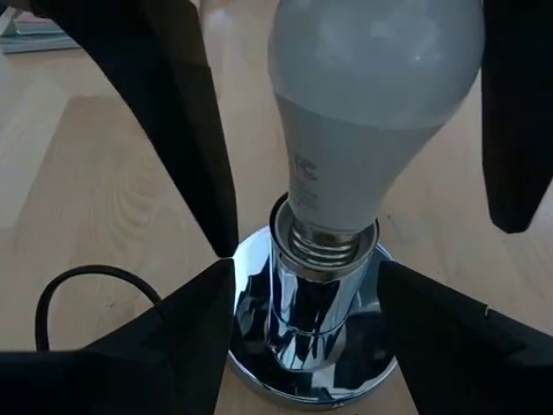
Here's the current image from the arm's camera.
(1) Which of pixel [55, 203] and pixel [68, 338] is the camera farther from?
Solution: Pixel [55, 203] is farther.
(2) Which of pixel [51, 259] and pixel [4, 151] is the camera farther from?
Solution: Pixel [4, 151] is farther.
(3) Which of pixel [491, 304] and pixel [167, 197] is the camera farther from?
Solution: Pixel [167, 197] is farther.
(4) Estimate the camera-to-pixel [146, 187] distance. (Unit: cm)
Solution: Maybe 25.3 cm.
